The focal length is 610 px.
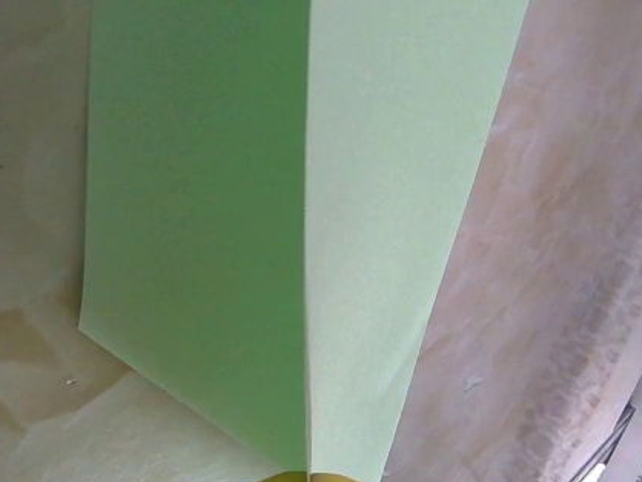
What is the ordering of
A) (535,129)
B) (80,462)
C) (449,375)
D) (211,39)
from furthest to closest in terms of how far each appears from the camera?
(449,375)
(535,129)
(80,462)
(211,39)

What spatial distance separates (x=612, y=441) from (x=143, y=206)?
0.70 metres

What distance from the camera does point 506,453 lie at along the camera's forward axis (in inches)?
11.97

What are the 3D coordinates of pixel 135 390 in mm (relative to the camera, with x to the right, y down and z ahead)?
(-30, 24, 96)

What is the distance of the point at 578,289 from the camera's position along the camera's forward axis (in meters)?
0.27

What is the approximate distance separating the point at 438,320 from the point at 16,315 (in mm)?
123

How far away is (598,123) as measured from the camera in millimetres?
205

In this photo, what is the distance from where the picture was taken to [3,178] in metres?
0.07

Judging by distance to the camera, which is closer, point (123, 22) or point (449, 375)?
point (123, 22)

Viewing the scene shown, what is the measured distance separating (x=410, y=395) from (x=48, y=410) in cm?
12.0

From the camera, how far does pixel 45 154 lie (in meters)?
0.07

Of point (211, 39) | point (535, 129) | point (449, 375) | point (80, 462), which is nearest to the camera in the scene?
point (211, 39)

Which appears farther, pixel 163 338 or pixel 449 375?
pixel 449 375

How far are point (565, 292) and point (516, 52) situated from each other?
14.6 centimetres

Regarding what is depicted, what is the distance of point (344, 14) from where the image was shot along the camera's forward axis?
0.245ft

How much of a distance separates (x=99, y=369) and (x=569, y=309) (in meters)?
0.24

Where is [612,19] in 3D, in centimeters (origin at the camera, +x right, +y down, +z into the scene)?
(8.3, -6.3, 17.8)

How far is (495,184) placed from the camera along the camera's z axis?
0.17 m

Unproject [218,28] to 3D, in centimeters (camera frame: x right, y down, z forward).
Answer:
(-1.1, -2.3, 6.6)

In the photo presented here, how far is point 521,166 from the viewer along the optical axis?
173 millimetres

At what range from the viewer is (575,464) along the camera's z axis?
51.2 cm

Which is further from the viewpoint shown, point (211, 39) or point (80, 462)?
point (80, 462)

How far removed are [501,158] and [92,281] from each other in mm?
116
